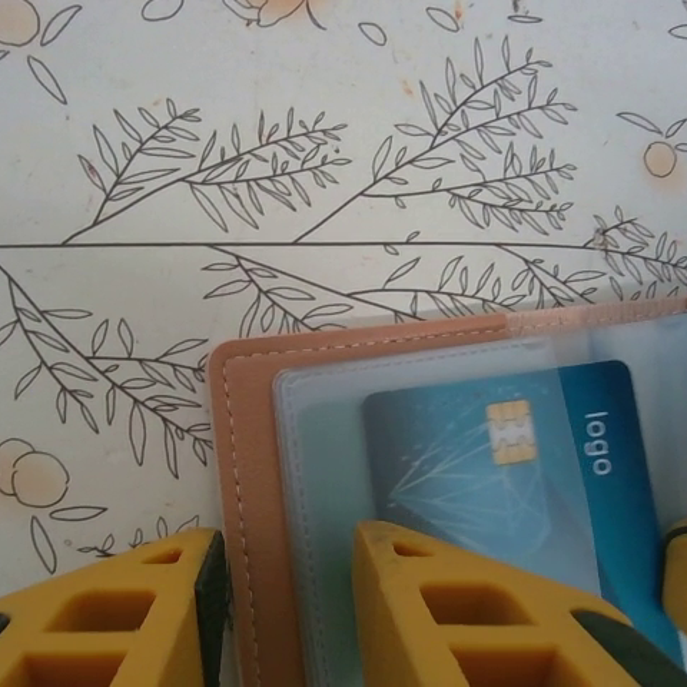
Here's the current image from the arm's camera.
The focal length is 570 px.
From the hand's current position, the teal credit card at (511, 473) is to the right.
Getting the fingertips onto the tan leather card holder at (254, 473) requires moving 6 mm left, 10 mm up and 8 mm forward.
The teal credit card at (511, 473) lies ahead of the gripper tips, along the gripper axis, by 13 mm.
